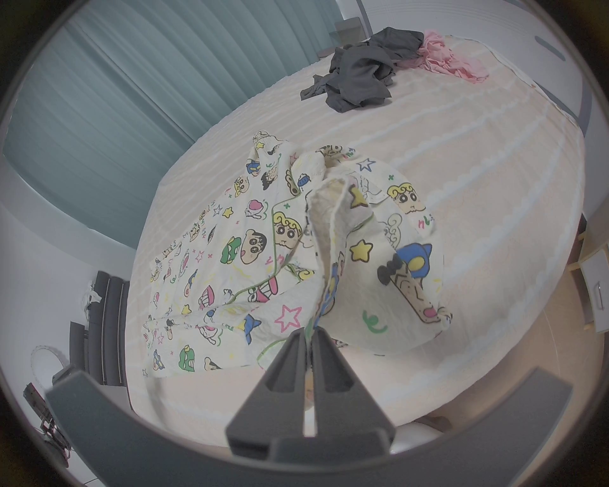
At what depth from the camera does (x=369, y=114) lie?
0.873ft

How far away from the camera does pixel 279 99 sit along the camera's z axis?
1.757 ft

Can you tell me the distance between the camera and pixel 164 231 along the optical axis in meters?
0.461

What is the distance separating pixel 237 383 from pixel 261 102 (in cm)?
100.6

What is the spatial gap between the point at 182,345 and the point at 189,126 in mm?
1572

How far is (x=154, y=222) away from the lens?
58.3 cm

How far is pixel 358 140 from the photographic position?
0.808 ft

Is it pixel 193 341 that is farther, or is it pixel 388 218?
pixel 193 341

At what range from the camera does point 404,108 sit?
0.780ft

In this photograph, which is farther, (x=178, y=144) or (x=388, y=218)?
(x=178, y=144)

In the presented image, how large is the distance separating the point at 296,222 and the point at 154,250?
0.564 metres

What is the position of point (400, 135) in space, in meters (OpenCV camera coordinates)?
(0.157, -0.176, 0.215)

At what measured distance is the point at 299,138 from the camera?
1.052 feet

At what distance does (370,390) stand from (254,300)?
0.527 ft

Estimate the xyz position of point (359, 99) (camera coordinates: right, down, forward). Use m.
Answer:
(0.112, -0.290, 0.255)

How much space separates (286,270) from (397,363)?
0.150 metres

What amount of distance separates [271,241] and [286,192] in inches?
2.74

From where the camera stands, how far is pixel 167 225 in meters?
0.468

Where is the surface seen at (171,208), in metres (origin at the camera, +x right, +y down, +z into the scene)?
(-0.508, -0.135, 0.519)

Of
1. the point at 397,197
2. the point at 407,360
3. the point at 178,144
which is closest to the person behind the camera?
the point at 407,360

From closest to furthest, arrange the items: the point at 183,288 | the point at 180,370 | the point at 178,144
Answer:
the point at 180,370 → the point at 183,288 → the point at 178,144

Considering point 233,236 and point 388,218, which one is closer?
point 388,218

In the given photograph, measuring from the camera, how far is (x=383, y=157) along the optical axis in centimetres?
21.1
